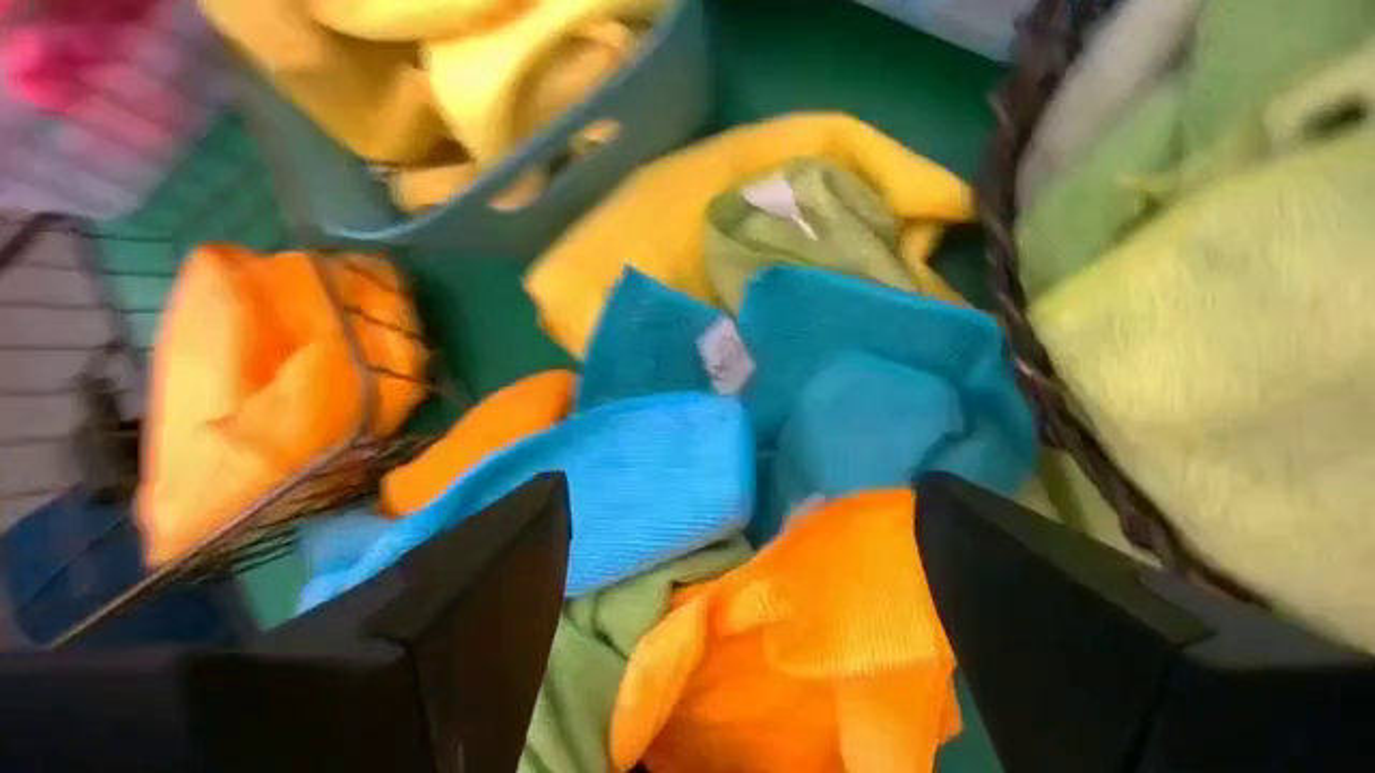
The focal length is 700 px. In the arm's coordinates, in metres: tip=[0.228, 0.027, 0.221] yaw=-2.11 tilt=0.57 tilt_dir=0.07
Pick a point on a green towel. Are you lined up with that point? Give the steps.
Green towel: pixel (609, 615)
Spot straight below the gripper: (857, 475)
Error right in the image ~ -0.090 m
Error up in the image ~ -0.052 m
Image right, in the arm's axes = (cos(yaw), sin(yaw)) = (cos(-2.11), sin(-2.11)) = (-0.513, -0.858)
Image up, in the arm's axes = (-sin(yaw), cos(yaw)) = (0.858, -0.513)
Move = error right * image right + error up * image up = -0.090 * (-0.513, -0.858) + (-0.052) * (0.858, -0.513) = (0.002, 0.104) m
Target = tip + move = (0.228, 0.027) + (0.002, 0.104) = (0.230, 0.131) m
Distance to move = sqrt(0.002**2 + 0.104**2) = 0.104 m
Lined up (within 0.02 m)? 0.104 >= 0.02, so no
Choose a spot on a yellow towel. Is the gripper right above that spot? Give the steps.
Yellow towel: pixel (351, 78)
Spot straight below the gripper: (857, 475)
Error right in the image ~ -0.213 m
Error up in the image ~ 0.175 m
Image right, in the arm's axes = (cos(yaw), sin(yaw)) = (cos(-2.11), sin(-2.11)) = (-0.513, -0.858)
Image up, in the arm's axes = (-sin(yaw), cos(yaw)) = (0.858, -0.513)
Move = error right * image right + error up * image up = -0.213 * (-0.513, -0.858) + 0.175 * (0.858, -0.513) = (0.259, 0.093) m
Target = tip + move = (0.228, 0.027) + (0.259, 0.093) = (0.487, 0.120) m
Distance to move = sqrt(0.259**2 + 0.093**2) = 0.275 m
Lined up (within 0.02 m)? 0.275 >= 0.02, so no
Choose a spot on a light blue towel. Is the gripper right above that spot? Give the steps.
Light blue towel: pixel (652, 454)
Spot straight below the gripper: (857, 475)
Error right in the image ~ -0.075 m
Error up in the image ~ 0.008 m
Image right, in the arm's axes = (cos(yaw), sin(yaw)) = (cos(-2.11), sin(-2.11)) = (-0.513, -0.858)
Image up, in the arm's axes = (-sin(yaw), cos(yaw)) = (0.858, -0.513)
Move = error right * image right + error up * image up = -0.075 * (-0.513, -0.858) + 0.008 * (0.858, -0.513) = (0.045, 0.060) m
Target = tip + move = (0.228, 0.027) + (0.045, 0.060) = (0.273, 0.087) m
Distance to move = sqrt(0.045**2 + 0.060**2) = 0.075 m
Lined up (within 0.02 m)? 0.075 >= 0.02, so no
